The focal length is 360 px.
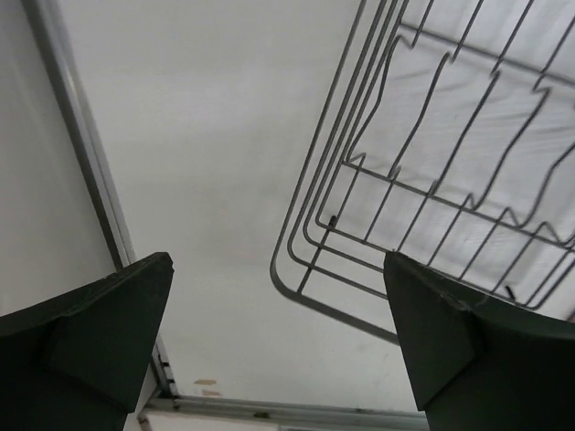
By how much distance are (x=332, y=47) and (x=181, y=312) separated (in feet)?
1.094

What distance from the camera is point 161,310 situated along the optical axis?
14.0 cm

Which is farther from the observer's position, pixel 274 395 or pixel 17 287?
pixel 274 395

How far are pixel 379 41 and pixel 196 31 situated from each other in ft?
0.525

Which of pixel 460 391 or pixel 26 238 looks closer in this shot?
pixel 460 391

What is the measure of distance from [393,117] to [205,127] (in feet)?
0.572

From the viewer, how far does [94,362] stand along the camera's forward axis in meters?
0.093

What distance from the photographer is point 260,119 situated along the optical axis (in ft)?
1.083

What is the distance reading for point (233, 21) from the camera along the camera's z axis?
30.7 cm

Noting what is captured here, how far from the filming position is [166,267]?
149 millimetres

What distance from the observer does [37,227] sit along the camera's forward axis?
1.277 ft

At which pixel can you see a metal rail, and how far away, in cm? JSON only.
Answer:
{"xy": [89, 177], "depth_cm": 42.1}

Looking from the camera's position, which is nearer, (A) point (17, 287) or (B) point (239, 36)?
(B) point (239, 36)

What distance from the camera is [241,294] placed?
0.401 meters

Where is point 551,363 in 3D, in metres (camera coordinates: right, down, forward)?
(0.041, 0.023, 0.054)

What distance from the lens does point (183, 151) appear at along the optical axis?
358 mm

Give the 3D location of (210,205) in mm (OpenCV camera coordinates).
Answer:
(-80, -10, 372)

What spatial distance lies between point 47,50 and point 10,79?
48 millimetres
